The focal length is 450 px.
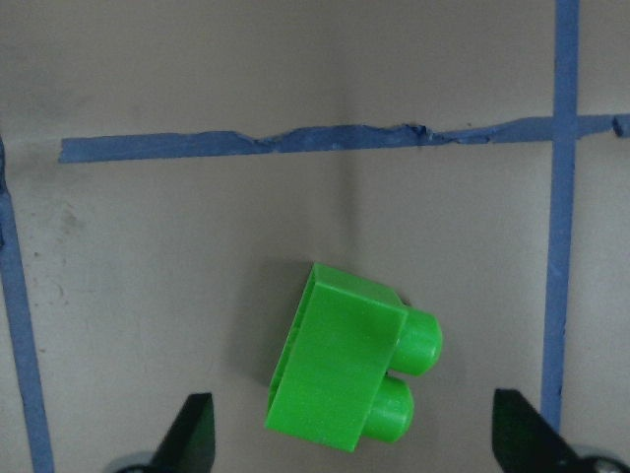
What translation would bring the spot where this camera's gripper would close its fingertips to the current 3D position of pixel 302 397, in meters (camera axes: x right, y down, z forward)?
(-0.018, 0.002, 0.014)

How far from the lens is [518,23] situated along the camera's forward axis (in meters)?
0.183

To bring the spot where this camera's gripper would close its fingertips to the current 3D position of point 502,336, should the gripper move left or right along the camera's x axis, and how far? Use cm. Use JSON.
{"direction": "right", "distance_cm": 7.1}

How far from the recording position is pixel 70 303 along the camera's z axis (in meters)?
0.199

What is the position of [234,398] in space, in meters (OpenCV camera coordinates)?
(-0.040, 0.076, 0.209)

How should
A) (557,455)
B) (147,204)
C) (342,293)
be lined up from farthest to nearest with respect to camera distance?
(147,204) > (342,293) > (557,455)

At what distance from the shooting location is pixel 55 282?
197 millimetres

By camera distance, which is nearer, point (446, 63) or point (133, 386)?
point (446, 63)

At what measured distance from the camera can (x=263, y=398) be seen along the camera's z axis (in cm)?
20.9

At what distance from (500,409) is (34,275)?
0.627 ft

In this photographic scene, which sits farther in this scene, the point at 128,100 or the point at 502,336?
the point at 502,336

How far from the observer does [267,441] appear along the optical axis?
0.213m

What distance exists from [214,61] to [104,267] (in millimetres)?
99

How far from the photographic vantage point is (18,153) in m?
0.187

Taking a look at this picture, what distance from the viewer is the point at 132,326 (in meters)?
0.201

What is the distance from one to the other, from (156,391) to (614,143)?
229mm

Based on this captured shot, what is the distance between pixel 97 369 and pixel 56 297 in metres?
0.037

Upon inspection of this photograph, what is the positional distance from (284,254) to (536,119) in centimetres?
12.0

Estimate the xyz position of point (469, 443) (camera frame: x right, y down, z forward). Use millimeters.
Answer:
(70, 100, 215)

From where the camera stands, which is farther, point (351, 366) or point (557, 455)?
point (351, 366)

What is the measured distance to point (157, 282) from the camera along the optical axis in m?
0.198

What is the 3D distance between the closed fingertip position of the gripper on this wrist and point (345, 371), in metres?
0.015

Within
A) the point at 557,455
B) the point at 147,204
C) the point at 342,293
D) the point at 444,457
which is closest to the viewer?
the point at 557,455

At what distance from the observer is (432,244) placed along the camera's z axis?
0.198 meters

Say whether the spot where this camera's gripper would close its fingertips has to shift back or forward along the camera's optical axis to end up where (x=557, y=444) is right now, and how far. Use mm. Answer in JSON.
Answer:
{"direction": "back", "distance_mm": 48}

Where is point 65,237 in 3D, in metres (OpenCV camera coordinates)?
(-0.109, 0.002, 0.194)

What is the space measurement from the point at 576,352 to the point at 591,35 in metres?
0.138
